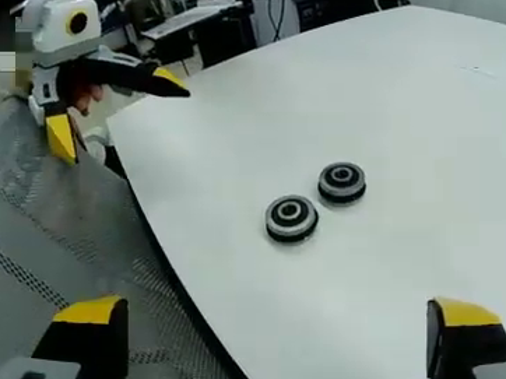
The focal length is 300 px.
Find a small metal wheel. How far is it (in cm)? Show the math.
Location: (291, 218)
Endpoints: (266, 219), (317, 219)
Apparent size = 317 - 266 = 51 px
True size ~ 4.2 cm
Distance = focal length * true size / apparent size = 300 * 4.2 / 51 = 24.7 cm
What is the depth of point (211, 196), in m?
0.299
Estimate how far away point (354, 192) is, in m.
0.246
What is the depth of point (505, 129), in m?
0.290
